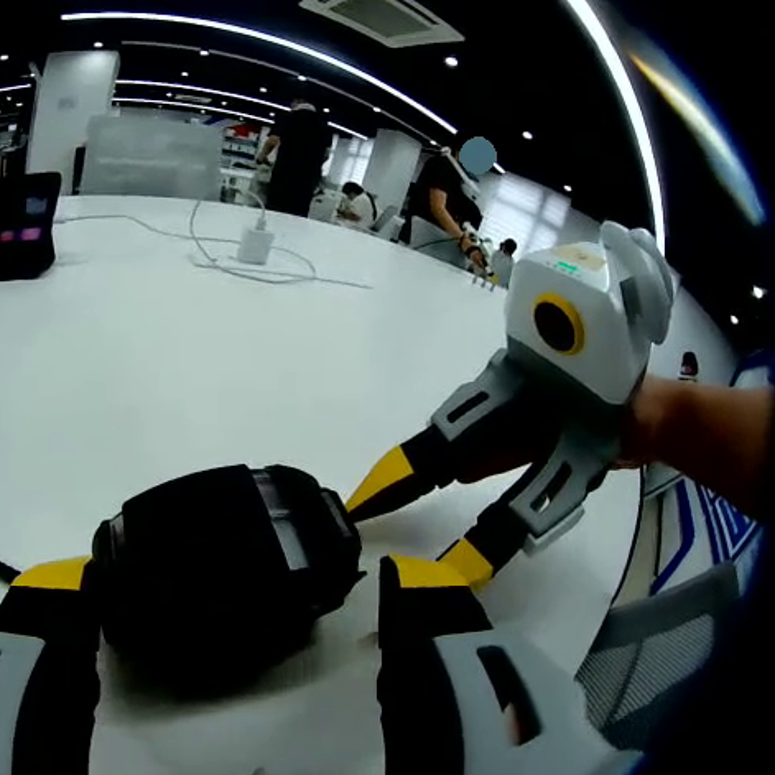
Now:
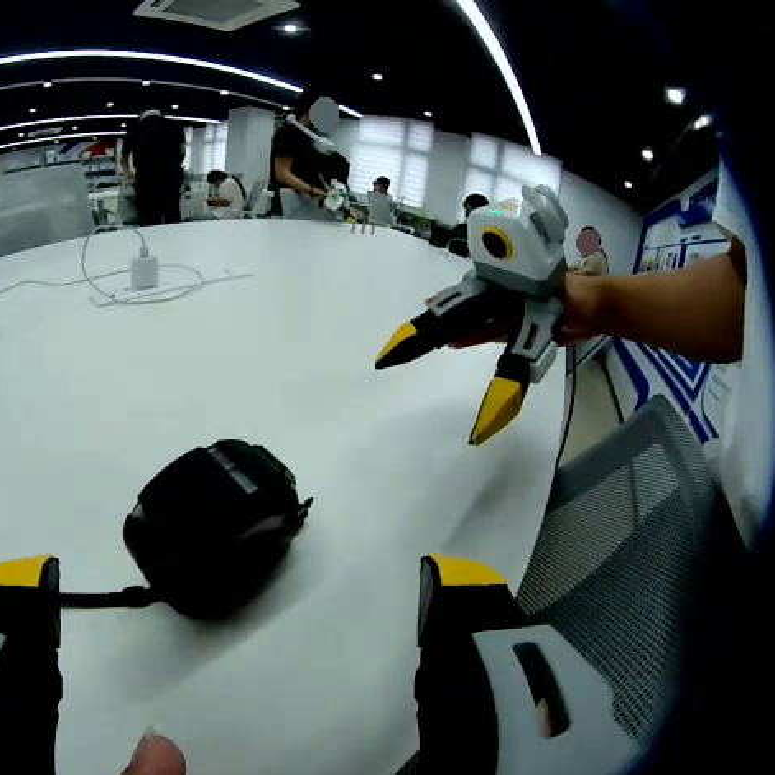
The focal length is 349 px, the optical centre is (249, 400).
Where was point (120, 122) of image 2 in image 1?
[270, 110]
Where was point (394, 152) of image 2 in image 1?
[527, 218]
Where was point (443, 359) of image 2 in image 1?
hidden
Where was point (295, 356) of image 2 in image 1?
[392, 386]
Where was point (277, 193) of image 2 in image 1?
[409, 222]
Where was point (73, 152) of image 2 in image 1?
[217, 126]
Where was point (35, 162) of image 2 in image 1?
[178, 124]
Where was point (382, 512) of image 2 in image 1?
hidden
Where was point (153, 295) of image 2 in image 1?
[258, 272]
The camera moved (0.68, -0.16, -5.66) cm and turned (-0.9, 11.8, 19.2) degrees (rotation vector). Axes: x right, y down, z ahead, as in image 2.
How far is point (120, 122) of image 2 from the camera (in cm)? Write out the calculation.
In image 1: (270, 110)
Lens distortion: too large to triangulate
Estimated depth ≈ 450.0 cm
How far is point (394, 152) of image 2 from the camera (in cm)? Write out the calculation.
In image 1: (527, 218)
Lens distortion: too large to triangulate
Estimated depth ≈ 457.7 cm
